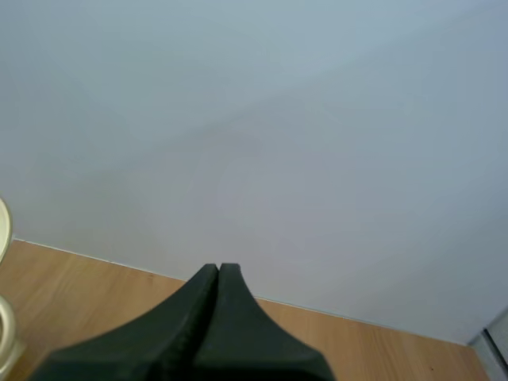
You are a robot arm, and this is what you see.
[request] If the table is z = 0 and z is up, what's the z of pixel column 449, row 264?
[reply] 15.5 centimetres
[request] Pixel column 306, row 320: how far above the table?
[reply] 0.0 centimetres
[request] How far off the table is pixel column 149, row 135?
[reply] 24.0 centimetres
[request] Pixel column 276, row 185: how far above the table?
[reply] 21.5 centimetres
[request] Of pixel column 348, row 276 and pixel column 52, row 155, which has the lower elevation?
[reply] pixel column 348, row 276
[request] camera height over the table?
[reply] 41.5 centimetres
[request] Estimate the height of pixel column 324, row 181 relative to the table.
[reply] 23.6 centimetres
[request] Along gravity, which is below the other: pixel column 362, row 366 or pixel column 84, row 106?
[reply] pixel column 362, row 366
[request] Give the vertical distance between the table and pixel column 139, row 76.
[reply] 30.7 centimetres
